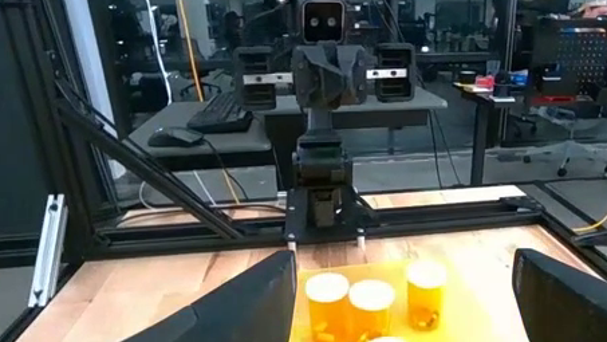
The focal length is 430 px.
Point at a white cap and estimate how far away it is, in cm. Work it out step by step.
Pixel: (326, 287)
Edge pixels: (304, 287), (349, 287)
Apparent size = 349 - 304 = 45 px
Real size ≈ 4.5 cm
Distance from the camera = focal length · real size / apparent size = 430 · 4.5 / 45 = 43.0 cm
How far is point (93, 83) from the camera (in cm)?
287.7
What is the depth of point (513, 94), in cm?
224.3
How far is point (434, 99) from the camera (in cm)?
105.5
